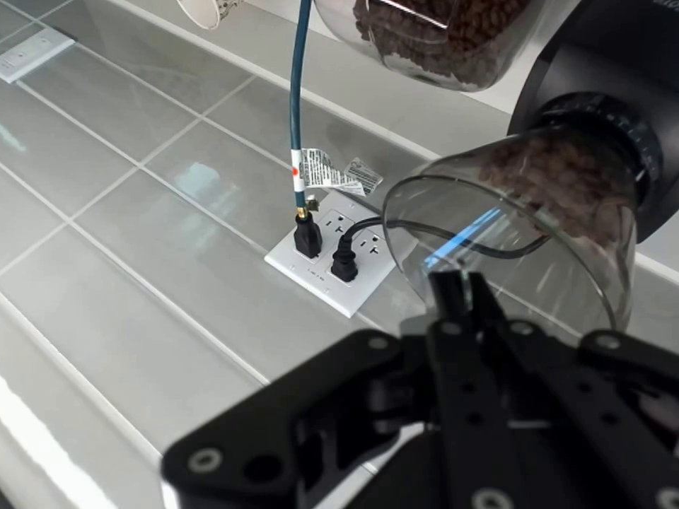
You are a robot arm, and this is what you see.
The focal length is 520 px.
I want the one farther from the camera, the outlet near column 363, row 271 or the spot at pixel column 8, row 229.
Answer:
The spot at pixel column 8, row 229
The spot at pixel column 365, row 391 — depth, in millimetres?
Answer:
Roughly 113 millimetres
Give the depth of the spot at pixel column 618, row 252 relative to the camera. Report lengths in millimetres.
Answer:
Roughly 214 millimetres
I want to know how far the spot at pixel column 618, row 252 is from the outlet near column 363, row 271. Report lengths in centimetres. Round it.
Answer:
Roughly 31 centimetres
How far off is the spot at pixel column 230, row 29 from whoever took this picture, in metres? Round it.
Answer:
Roughly 0.77 metres
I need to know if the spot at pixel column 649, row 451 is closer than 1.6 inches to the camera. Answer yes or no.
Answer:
No
